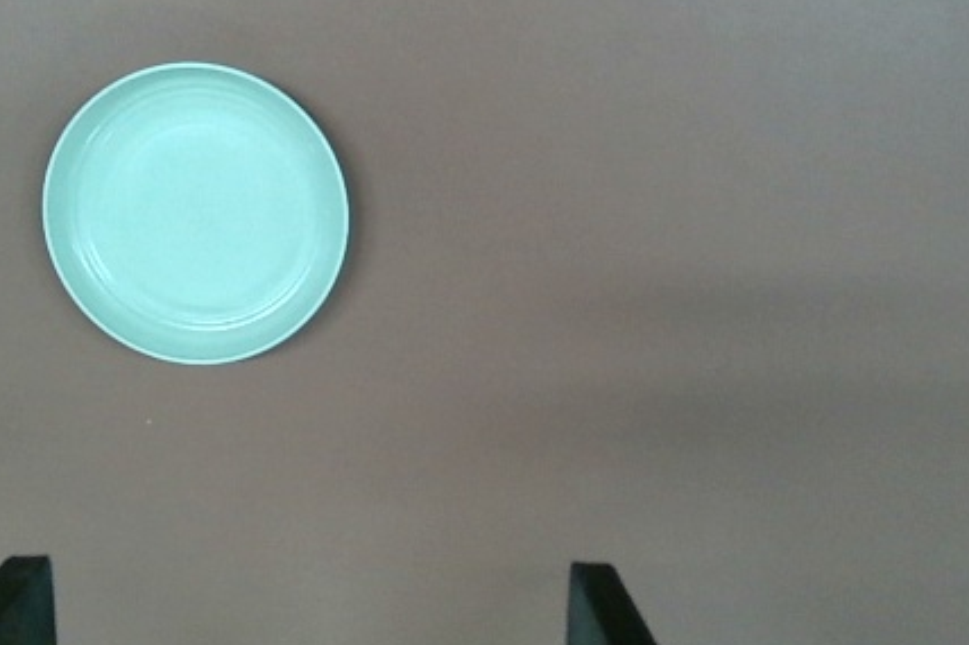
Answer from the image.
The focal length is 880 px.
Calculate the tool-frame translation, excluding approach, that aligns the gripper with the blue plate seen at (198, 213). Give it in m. You'd move 0.105m to the left and 0.043m up.
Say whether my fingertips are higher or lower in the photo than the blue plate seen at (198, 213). The fingertips are lower in the photo.
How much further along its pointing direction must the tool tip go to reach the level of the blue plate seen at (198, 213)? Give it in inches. About 17.1in, forward only.
